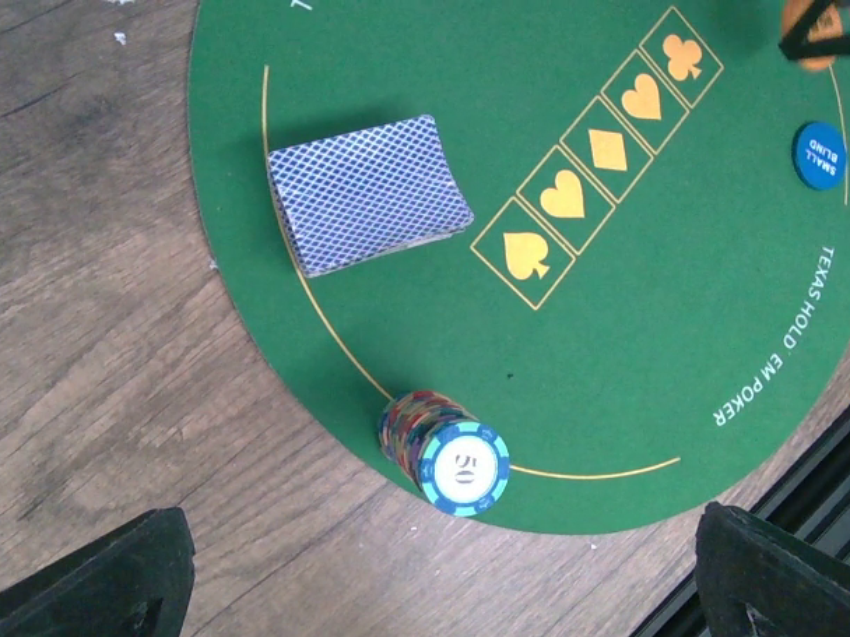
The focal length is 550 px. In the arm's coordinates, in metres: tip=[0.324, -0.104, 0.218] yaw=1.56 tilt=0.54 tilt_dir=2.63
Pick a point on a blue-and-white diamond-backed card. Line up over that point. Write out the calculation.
Blue-and-white diamond-backed card: at (368, 194)
Spot straight below the gripper: (336, 418)
Gap right in the picture ≈ 0.013 m
Gap up in the picture ≈ 0.113 m
Picture right, in the arm's axes = (cos(yaw), sin(yaw)) = (cos(1.56), sin(1.56)) = (0.011, 1.000)
Picture up, in the arm's axes = (-sin(yaw), cos(yaw)) = (-1.000, 0.011)
Move = gap right × picture right + gap up × picture up = 0.013 × (0.011, 1.000) + 0.113 × (-1.000, 0.011) = (-0.113, 0.014) m
Target = tip + move = (0.324, -0.104) + (-0.113, 0.014) = (0.211, -0.090) m
Distance to move = √((-0.113)² + 0.014²) = 0.114 m
Already lined up (within 0.02 m)? 0.114 ≥ 0.02, so no
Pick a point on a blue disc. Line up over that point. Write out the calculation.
Blue disc: at (821, 157)
Spot straight below the gripper: (336, 418)
Gap right in the picture ≈ 0.349 m
Gap up in the picture ≈ 0.178 m
Picture right, in the arm's axes = (cos(yaw), sin(yaw)) = (cos(1.56), sin(1.56)) = (0.011, 1.000)
Picture up, in the arm's axes = (-sin(yaw), cos(yaw)) = (-1.000, 0.011)
Move = gap right × picture right + gap up × picture up = 0.349 × (0.011, 1.000) + 0.178 × (-1.000, 0.011) = (-0.174, 0.351) m
Target = tip + move = (0.324, -0.104) + (-0.174, 0.351) = (0.150, 0.247) m
Distance to move = √((-0.174)² + 0.351²) = 0.392 m
Already lined up (within 0.02 m)? 0.392 ≥ 0.02, so no
